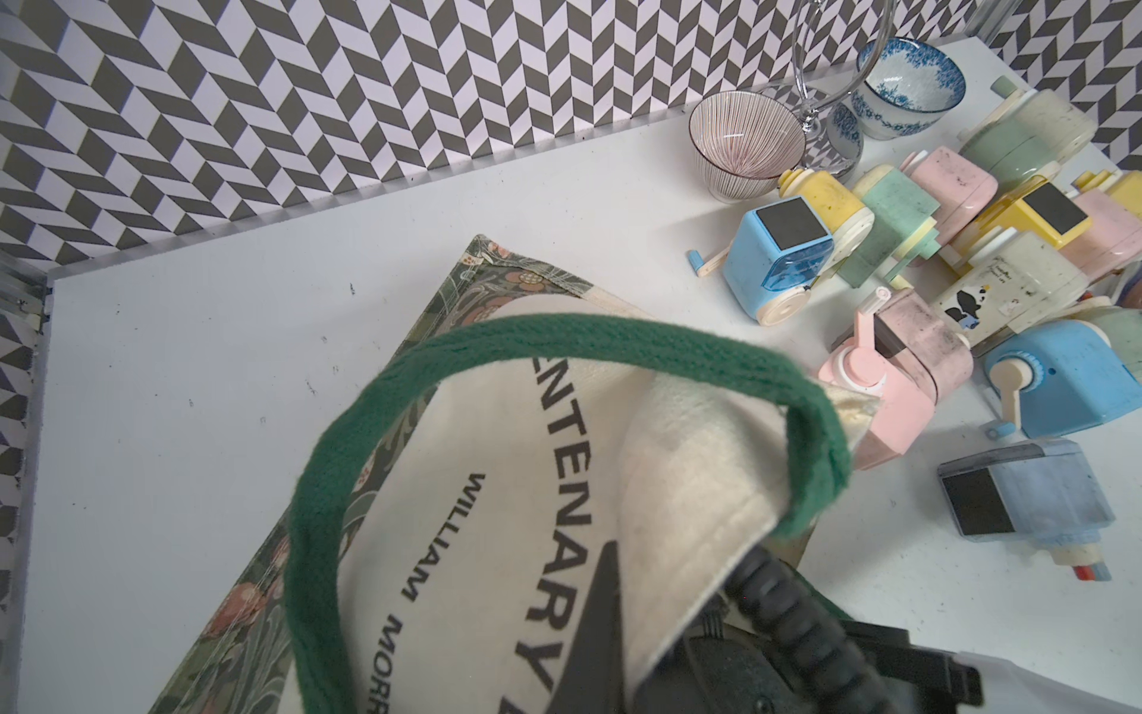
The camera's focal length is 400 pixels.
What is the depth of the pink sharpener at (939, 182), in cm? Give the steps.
Physical size ≈ 7.9 cm
Edge pixels: (912, 153), (973, 218)
Apparent size = √((973 − 912)² + (218 − 153)²) = 89 px
Depth = focal length × physical size ÷ apparent size = 400 × 7.9 ÷ 89 = 35.5 cm
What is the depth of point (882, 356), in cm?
34.0
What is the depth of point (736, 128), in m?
0.47
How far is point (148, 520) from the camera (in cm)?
29.0
